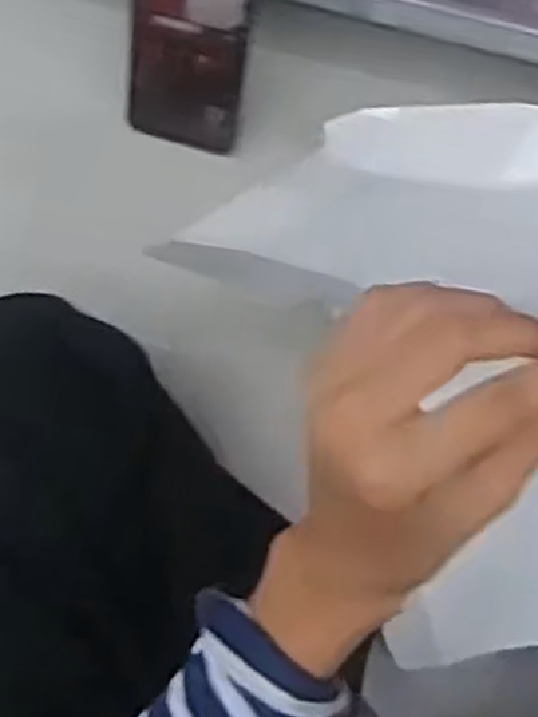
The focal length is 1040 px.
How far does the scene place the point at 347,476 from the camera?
294 millimetres

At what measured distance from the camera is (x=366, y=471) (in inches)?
11.58

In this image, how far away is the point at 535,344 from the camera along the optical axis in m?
0.302

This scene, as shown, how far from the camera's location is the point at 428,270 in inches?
18.96

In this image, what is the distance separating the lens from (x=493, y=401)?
29.8cm

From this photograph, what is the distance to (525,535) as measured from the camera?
0.616 m

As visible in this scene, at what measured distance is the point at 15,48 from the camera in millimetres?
773

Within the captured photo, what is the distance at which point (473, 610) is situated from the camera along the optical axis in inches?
23.87

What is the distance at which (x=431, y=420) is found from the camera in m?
0.296
